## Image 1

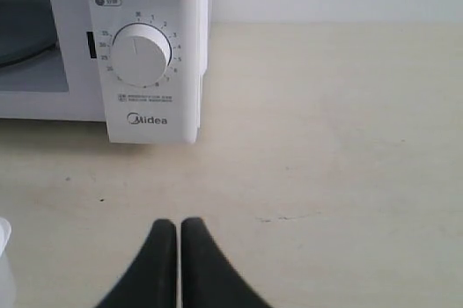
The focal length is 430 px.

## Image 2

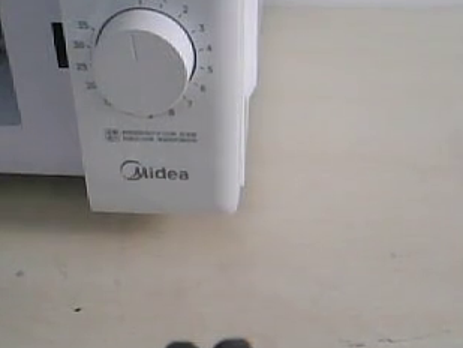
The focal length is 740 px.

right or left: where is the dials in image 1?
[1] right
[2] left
[2] left
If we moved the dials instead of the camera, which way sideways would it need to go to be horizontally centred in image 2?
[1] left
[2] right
[2] right
